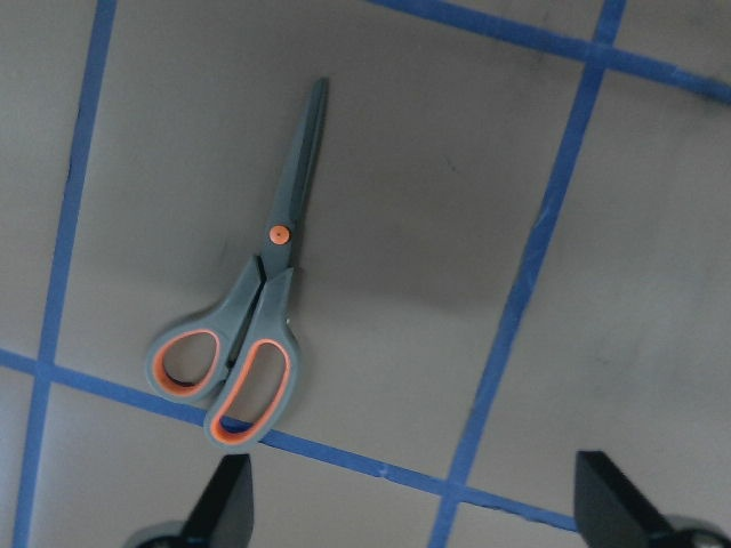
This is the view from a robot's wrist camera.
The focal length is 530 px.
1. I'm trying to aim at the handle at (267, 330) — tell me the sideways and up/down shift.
Left 6.5 centimetres, up 1.7 centimetres
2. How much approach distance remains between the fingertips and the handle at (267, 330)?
11.7 centimetres
